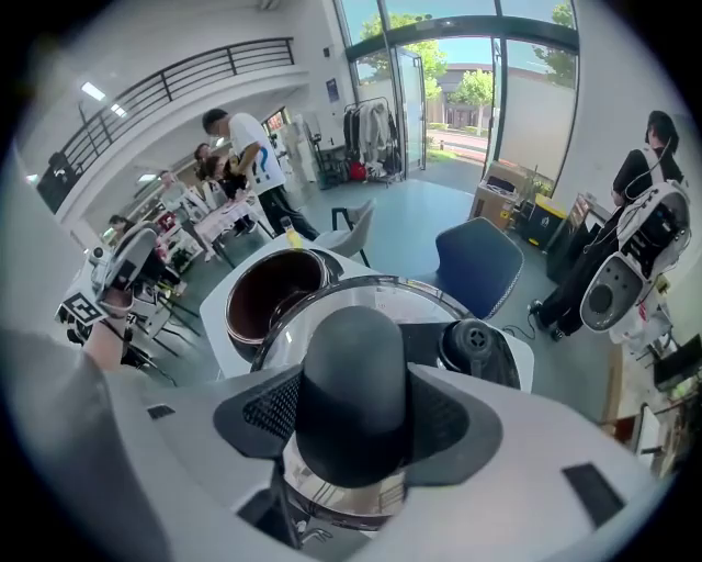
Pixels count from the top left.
Q: Which one is deeper in the image, the spot at pixel (504, 253) or the spot at pixel (389, 165)?
A: the spot at pixel (389, 165)
Q: Estimate depth: the spot at pixel (393, 236).
A: ~6.8 feet
Q: Tell me: the spot at pixel (475, 254) or the spot at pixel (446, 238), which is nearer the camera?
A: the spot at pixel (475, 254)
